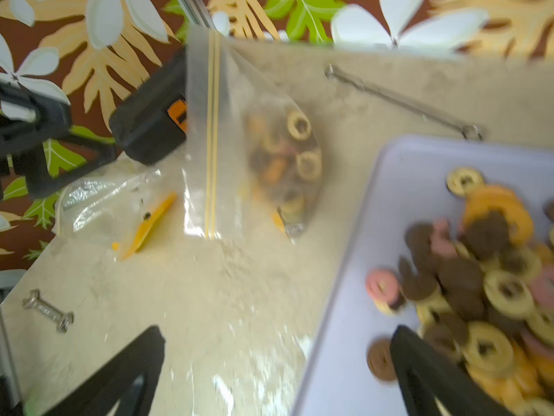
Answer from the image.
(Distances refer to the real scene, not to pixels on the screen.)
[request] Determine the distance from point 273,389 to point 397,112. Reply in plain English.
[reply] Roughly 34.1 centimeters.
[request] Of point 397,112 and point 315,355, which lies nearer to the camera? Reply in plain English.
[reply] That's point 315,355.
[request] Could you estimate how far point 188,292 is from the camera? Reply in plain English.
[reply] 31.5 centimeters.
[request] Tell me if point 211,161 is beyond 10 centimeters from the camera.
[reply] yes
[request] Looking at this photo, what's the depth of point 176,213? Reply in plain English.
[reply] I'd say 38.3 centimeters.
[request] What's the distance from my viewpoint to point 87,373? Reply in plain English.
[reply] I'd estimate 32.1 centimeters.
